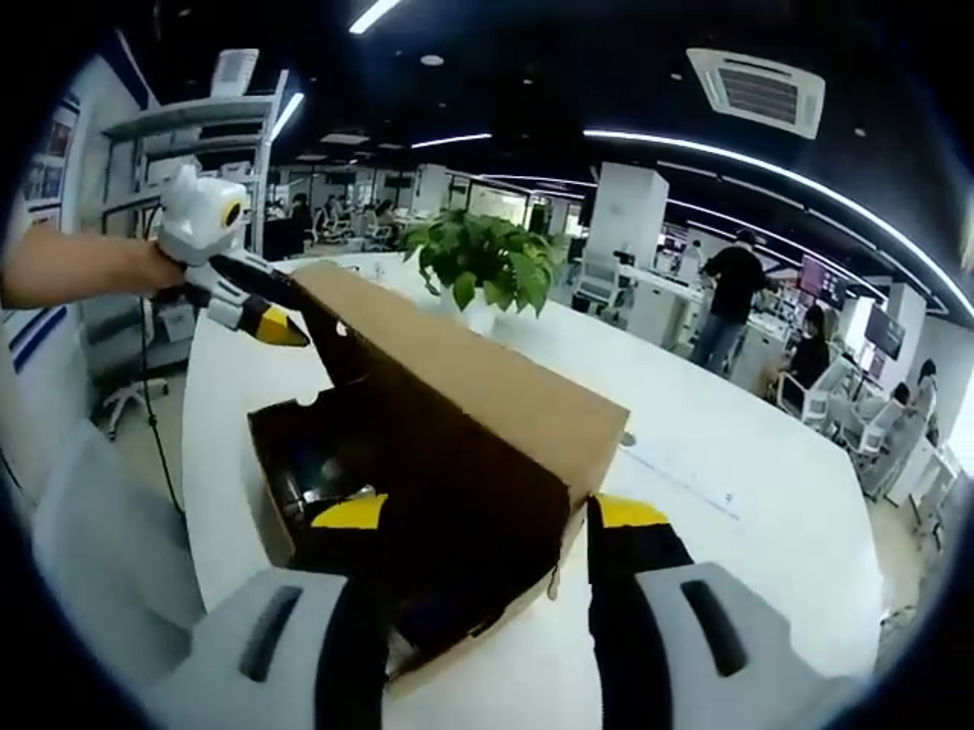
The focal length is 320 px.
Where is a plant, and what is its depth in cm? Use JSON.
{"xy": [475, 251], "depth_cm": 64.0}
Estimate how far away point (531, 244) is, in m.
0.68
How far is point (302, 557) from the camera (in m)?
0.07
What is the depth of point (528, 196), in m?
5.70
